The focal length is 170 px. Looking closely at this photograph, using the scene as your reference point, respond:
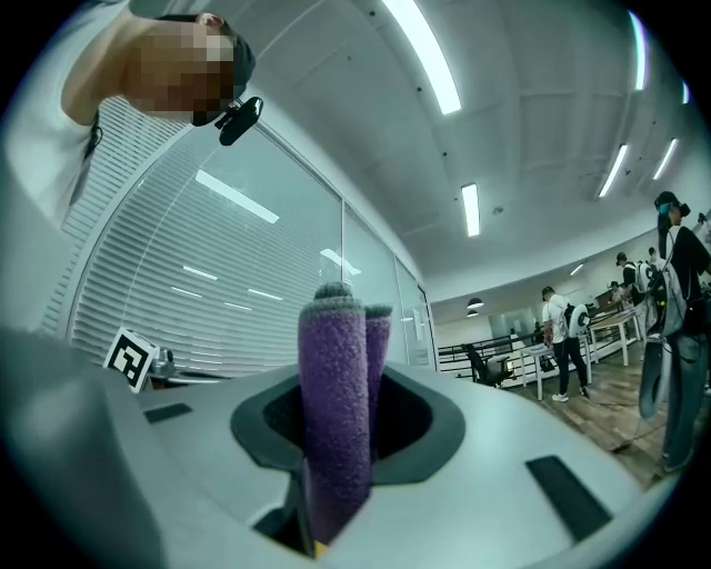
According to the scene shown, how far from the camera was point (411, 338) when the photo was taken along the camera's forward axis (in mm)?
1922

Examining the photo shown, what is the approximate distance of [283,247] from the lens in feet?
2.518

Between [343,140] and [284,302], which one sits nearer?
[284,302]

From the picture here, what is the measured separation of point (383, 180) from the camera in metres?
2.436

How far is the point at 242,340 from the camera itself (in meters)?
0.505

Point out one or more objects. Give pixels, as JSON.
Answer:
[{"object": "rolled purple cloth", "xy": [334, 379]}]

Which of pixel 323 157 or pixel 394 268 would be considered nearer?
pixel 323 157

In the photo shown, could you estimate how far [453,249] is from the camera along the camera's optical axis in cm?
366.2

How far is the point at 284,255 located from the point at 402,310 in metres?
1.526

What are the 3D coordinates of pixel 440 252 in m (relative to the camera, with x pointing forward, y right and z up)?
(3.836, 2.147, 0.667)

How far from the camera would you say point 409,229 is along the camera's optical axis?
11.387 feet

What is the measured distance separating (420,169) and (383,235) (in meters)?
1.359

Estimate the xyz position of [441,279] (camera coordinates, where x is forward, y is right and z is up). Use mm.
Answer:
(3662, 2067, 6)

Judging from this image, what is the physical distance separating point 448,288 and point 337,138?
3.557 metres

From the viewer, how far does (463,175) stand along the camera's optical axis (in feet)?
7.396

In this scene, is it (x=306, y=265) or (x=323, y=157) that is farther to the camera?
(x=323, y=157)

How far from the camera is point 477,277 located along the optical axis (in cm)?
318.0

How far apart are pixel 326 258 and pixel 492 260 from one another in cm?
386.0
